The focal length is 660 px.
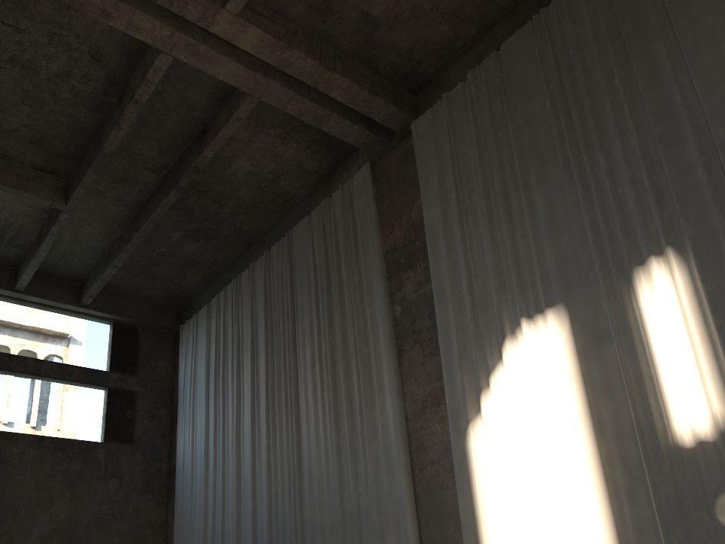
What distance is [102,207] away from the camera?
13684 mm

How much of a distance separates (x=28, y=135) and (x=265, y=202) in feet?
14.4

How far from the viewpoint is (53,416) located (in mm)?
39390

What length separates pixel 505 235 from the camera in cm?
889

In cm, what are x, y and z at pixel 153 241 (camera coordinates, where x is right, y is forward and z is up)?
(-462, 1483, 66)

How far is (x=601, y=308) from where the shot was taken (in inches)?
294

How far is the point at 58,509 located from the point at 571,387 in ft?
38.0

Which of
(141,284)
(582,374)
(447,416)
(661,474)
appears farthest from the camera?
(141,284)

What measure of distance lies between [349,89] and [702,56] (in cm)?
513

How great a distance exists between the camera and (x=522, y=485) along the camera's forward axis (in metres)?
7.46

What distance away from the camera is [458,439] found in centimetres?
852

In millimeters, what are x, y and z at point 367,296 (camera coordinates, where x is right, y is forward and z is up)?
(82, 10953, -403)

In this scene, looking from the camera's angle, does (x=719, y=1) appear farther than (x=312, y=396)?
No

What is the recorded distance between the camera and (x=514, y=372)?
26.6ft

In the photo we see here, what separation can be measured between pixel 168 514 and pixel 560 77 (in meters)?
12.6

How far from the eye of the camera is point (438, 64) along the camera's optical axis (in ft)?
36.8

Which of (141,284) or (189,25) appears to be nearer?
(189,25)

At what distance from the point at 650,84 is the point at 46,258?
12.8m

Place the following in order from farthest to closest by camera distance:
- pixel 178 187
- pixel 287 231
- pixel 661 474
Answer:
pixel 287 231, pixel 178 187, pixel 661 474

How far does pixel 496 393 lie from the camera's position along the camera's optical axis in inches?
324

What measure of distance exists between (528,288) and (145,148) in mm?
7586

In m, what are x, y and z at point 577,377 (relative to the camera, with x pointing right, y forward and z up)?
(2.44, 7.38, -1.19)

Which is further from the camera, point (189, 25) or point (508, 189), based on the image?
point (189, 25)
